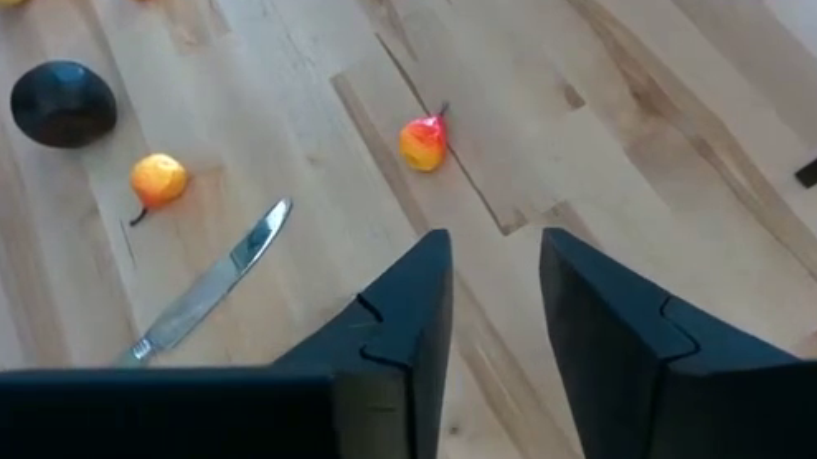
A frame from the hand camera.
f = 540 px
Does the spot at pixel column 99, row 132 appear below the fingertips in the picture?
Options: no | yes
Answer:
no
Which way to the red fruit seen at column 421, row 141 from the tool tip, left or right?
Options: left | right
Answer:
left
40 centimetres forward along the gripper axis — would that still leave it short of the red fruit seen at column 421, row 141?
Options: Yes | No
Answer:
No
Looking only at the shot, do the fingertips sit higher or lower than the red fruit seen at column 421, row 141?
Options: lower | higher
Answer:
lower
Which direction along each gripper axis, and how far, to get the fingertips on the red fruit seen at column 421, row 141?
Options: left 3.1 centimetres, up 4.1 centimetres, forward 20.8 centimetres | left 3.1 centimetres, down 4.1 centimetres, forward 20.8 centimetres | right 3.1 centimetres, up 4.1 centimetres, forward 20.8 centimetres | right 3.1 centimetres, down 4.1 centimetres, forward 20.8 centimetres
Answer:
left 3.1 centimetres, down 4.1 centimetres, forward 20.8 centimetres
